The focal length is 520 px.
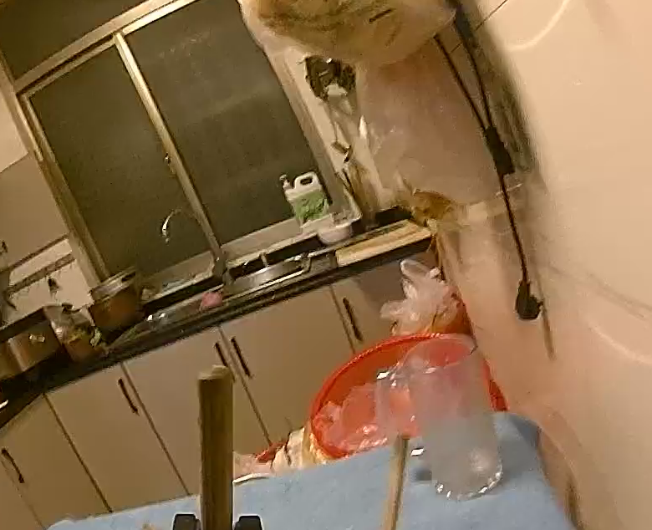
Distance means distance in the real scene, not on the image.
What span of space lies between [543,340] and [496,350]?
1.235 ft

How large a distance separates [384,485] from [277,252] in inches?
61.76

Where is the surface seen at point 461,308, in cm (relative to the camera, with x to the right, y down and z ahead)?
(36.3, 9.9, 134.3)

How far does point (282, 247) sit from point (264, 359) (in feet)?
1.958

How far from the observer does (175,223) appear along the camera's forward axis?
2.179 metres

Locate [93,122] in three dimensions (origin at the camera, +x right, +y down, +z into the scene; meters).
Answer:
(-0.989, -0.691, 2.098)

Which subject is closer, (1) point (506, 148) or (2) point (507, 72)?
(2) point (507, 72)

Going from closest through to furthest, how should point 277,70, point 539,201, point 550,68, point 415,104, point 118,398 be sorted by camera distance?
1. point 550,68
2. point 539,201
3. point 415,104
4. point 118,398
5. point 277,70

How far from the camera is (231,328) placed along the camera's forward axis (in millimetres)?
1578

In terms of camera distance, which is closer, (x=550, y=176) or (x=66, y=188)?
(x=550, y=176)

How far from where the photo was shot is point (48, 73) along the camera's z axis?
6.726 ft

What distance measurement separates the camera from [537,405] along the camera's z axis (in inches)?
33.10

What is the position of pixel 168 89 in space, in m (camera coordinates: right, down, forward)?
(-0.633, -0.793, 2.093)

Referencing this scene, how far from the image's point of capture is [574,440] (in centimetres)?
66.6

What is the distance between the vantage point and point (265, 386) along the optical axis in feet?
5.267

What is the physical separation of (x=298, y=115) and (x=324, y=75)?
23.7cm

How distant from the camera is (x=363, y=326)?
1563 mm

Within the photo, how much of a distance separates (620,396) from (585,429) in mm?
153

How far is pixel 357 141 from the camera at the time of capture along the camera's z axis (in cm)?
193.7

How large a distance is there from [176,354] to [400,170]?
1.142m

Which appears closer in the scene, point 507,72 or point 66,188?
point 507,72

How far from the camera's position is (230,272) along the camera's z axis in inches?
79.86

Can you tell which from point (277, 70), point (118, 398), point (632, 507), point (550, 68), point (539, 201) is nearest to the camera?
point (550, 68)
